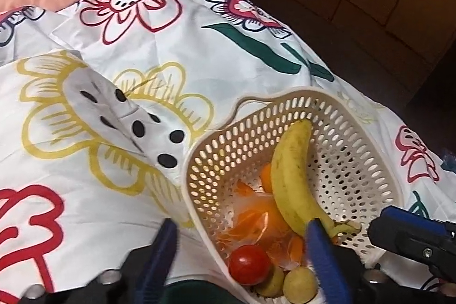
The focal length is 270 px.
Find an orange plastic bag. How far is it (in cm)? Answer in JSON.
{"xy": [261, 224], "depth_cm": 21.2}
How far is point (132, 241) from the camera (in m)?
0.134
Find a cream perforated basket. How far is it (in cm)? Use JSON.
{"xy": [358, 149], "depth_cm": 24.2}
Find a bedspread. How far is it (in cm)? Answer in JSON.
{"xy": [67, 176], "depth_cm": 14.1}
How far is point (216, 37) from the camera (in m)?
0.360
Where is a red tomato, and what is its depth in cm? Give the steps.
Location: (250, 264)
Endpoints: (230, 275), (268, 256)
Size in pixels = sqrt((268 - 230)^2 + (275 - 256)^2) = 42 px
Real size ≈ 3.0 cm
Distance = focal length * real size / size in pixels = 270 * 3.0 / 42 = 19.3 cm
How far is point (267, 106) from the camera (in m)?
0.236
